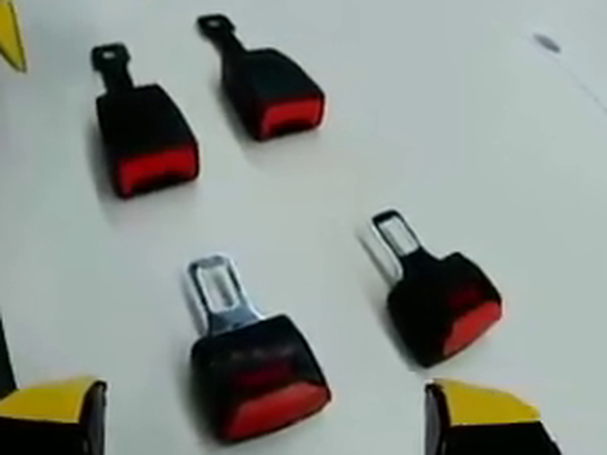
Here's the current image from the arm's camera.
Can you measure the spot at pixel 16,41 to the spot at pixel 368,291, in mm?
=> 258
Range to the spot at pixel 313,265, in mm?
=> 254
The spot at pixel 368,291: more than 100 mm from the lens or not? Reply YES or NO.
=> YES
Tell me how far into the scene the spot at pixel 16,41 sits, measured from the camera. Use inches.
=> 8.6
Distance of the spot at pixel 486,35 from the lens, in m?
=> 0.481
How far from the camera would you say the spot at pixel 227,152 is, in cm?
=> 28.8
